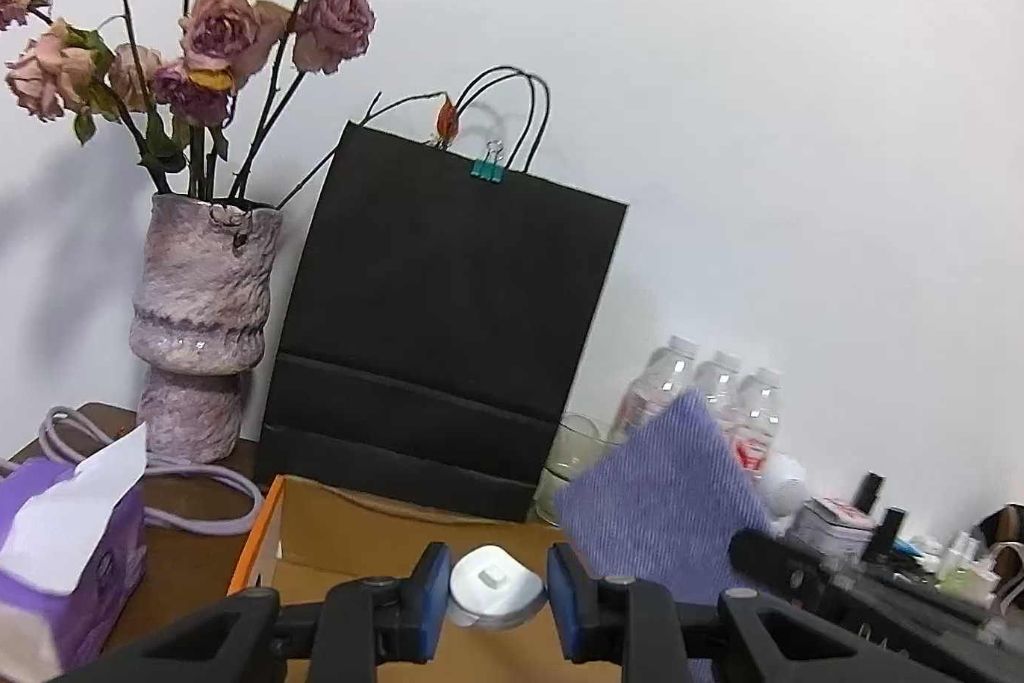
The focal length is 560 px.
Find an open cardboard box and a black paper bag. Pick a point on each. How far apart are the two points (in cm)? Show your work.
Open cardboard box: pixel (326, 554), depth ~ 39.4 cm
Black paper bag: pixel (445, 360), depth ~ 47.5 cm
Offset in the image plane ~ 17.2 cm
Depth offset = 47.5 - 39.4 = 8.1 cm
Straight-line distance = sqrt(offset in the image plane**2 + depth offset**2) = sqrt(17.2**2 + 8.1**2) = 19.0 cm
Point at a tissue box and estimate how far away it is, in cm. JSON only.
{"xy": [35, 569], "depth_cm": 18.7}
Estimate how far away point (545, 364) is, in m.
0.482
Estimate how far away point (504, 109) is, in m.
0.510
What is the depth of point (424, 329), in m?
0.465
